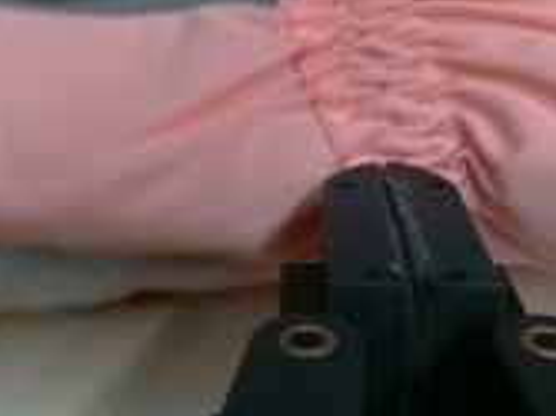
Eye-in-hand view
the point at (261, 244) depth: 0.10 m
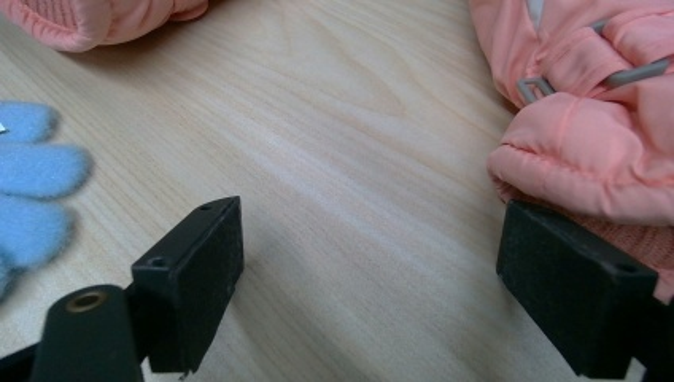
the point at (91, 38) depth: 0.12 m
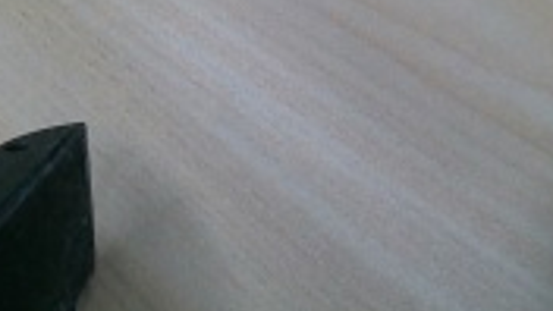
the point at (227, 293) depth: 0.10 m
